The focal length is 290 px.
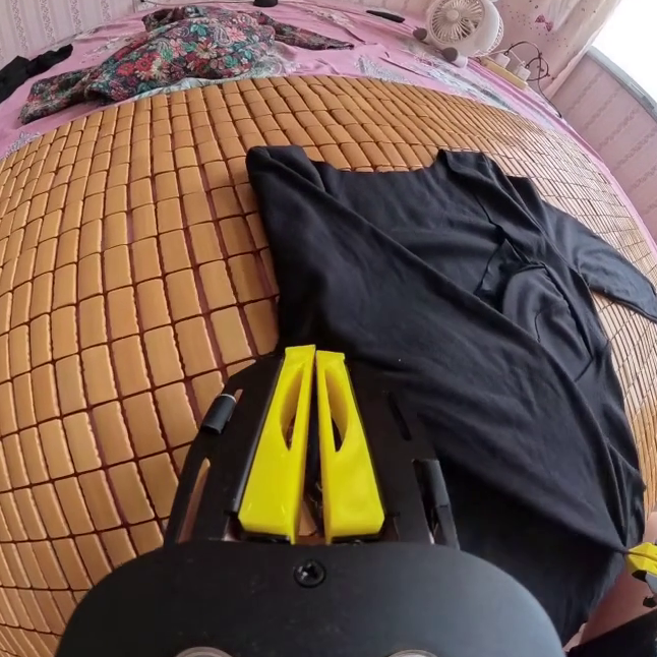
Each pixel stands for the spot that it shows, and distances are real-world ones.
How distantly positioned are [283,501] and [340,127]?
36.3 centimetres

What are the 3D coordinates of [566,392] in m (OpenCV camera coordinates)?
(0.210, 0.052, 0.195)

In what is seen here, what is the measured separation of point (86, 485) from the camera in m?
0.123

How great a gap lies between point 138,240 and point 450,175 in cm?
33.3

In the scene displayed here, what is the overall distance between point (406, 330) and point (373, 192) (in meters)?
0.148

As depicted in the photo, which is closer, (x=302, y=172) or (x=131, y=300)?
(x=131, y=300)

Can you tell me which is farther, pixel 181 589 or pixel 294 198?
pixel 294 198

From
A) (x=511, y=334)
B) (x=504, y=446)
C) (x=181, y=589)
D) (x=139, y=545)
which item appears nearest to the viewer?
(x=181, y=589)

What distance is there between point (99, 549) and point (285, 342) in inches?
7.47

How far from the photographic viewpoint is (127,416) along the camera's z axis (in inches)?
5.80

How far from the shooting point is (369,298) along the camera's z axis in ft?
0.627

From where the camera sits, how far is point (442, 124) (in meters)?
0.357

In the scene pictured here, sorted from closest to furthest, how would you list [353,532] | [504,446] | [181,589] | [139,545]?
[181,589] → [353,532] → [139,545] → [504,446]

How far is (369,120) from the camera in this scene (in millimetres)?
311

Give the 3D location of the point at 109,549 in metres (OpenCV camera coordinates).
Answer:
(-0.139, 0.137, 0.112)

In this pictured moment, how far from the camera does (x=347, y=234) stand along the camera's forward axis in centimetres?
21.2

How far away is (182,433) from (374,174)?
0.284m

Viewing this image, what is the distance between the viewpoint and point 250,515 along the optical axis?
0.057 metres

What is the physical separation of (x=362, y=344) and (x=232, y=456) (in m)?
0.112

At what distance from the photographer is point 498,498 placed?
0.547 ft

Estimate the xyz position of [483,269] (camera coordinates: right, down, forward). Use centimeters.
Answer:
(15.1, -5.9, 25.3)

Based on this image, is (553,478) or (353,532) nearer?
(353,532)

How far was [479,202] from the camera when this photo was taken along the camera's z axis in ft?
0.952
